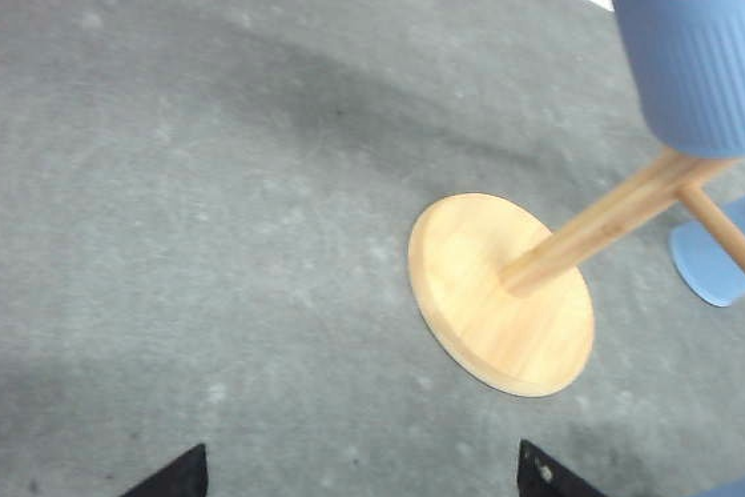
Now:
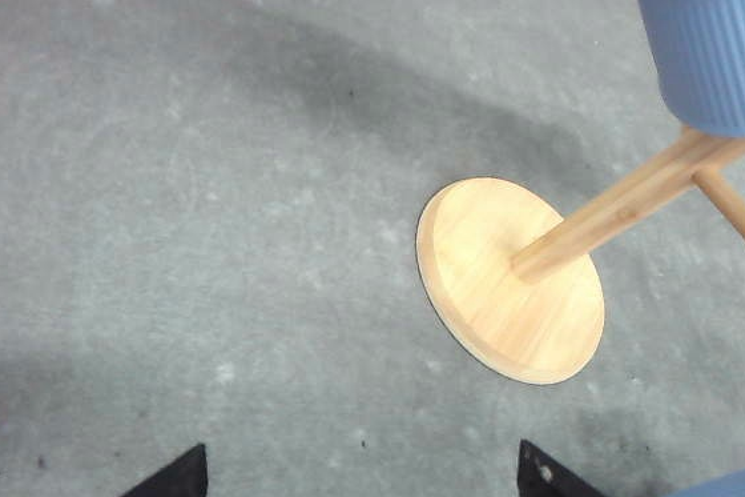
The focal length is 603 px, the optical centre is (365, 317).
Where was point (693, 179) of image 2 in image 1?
[676, 193]
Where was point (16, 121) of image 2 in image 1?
[6, 145]
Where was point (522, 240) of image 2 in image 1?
[511, 254]
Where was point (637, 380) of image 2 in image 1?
[627, 392]
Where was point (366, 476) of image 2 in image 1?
[359, 494]
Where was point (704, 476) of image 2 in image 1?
[695, 487]
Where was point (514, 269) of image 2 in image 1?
[503, 283]
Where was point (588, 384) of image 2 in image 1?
[578, 397]
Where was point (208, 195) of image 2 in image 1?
[198, 215]
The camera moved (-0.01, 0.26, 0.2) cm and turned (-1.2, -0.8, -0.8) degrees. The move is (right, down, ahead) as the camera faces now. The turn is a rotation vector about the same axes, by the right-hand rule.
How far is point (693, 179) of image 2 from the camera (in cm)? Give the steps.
In image 1: (676, 193)
Lens distortion: small
Without the rotation = (676, 193) rotated by (1.2, 0.8, 0.8) degrees = (690, 183)
Parallax in y = 183 - 179 = 4 px, too small to triangulate
Depth ≈ 30.7 cm
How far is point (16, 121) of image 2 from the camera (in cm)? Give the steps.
In image 1: (6, 145)
Lens distortion: small
Without the rotation = (6, 145) rotated by (1.2, 0.8, 0.8) degrees = (18, 128)
Parallax in y = 128 - 121 = 7 px, too small to triangulate
Depth ≈ 30.0 cm
